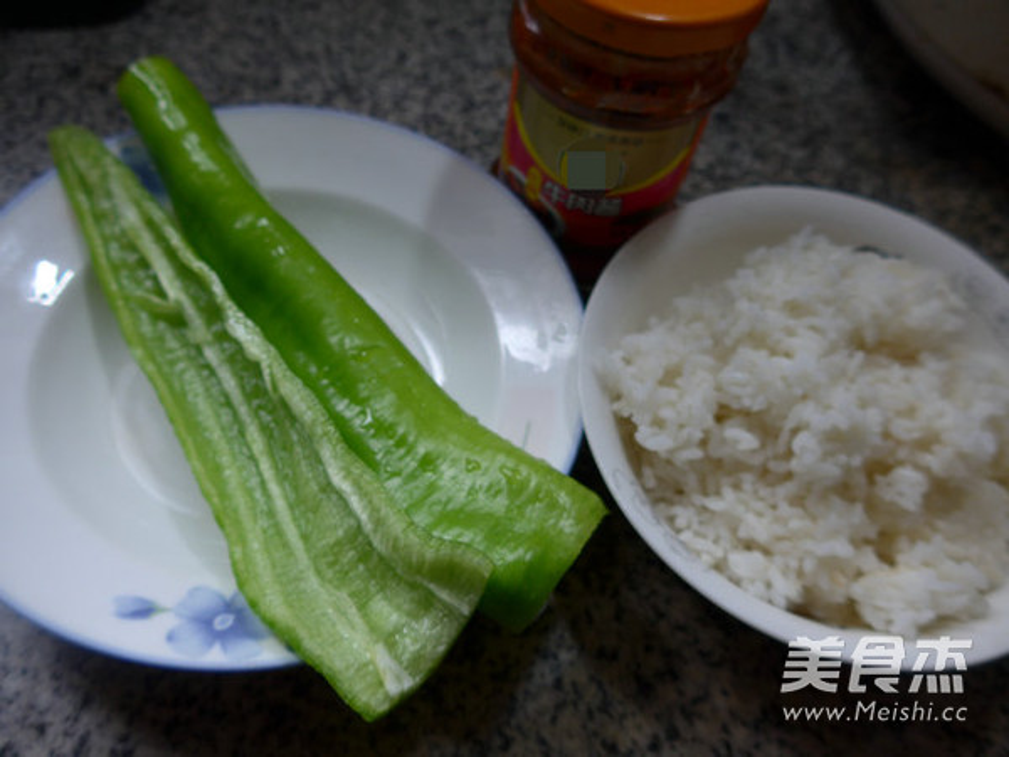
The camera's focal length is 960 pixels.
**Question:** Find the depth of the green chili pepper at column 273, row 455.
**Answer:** About 0.305 meters from the camera.

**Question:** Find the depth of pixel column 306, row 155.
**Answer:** About 0.379 meters from the camera.

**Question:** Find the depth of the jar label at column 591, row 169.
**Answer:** About 0.333 meters from the camera.

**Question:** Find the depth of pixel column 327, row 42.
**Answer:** About 0.466 meters from the camera.

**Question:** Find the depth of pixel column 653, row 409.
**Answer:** About 0.301 meters from the camera.

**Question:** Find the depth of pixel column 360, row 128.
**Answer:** About 0.379 meters from the camera.

